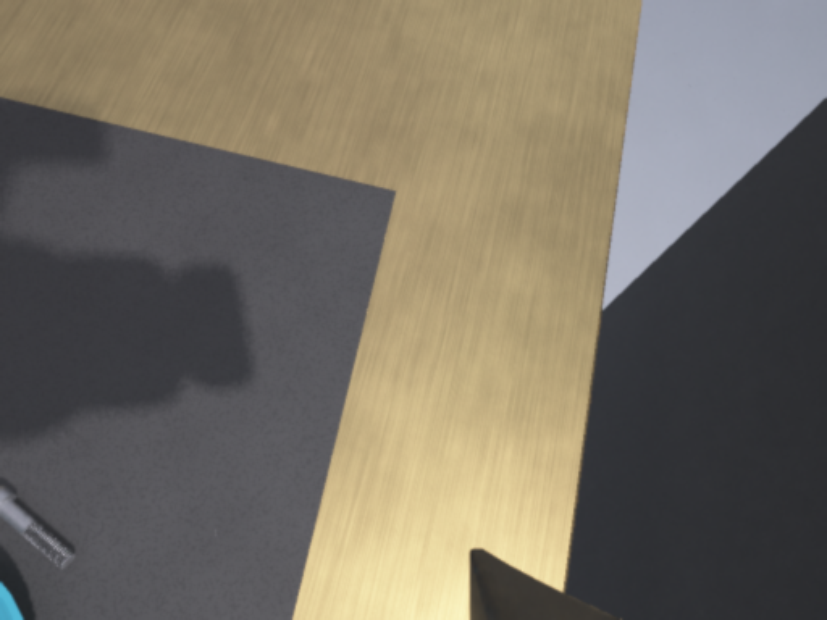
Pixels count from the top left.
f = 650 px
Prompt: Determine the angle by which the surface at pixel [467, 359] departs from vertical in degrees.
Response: 90

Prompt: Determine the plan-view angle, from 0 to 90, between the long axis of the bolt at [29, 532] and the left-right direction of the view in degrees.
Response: 36

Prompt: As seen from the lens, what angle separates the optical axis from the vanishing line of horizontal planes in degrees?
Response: 67

